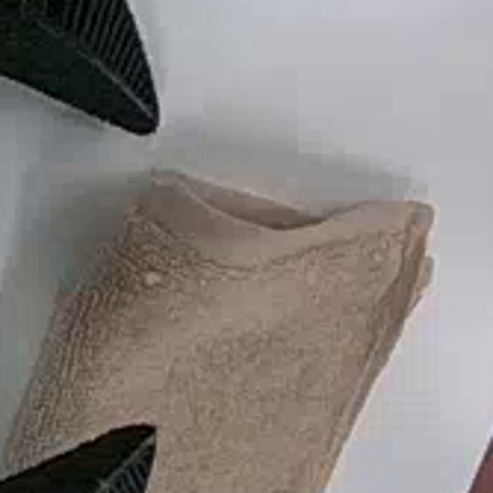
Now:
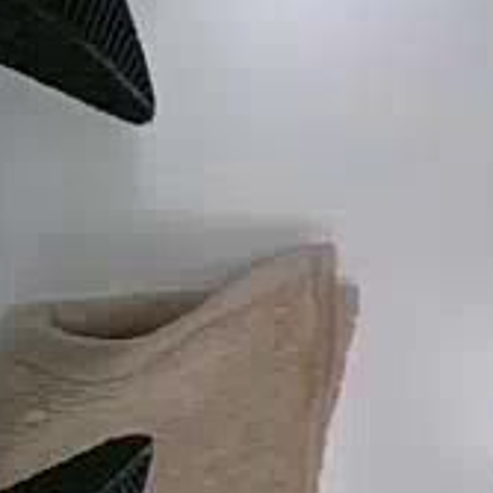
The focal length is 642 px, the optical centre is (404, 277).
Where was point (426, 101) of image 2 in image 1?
out of view
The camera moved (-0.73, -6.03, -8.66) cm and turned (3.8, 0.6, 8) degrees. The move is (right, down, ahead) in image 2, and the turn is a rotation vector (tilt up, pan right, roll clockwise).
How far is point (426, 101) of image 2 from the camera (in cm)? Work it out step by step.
In image 1: out of view, so can't triangulate
Depth by eye ≈ 34.9 cm
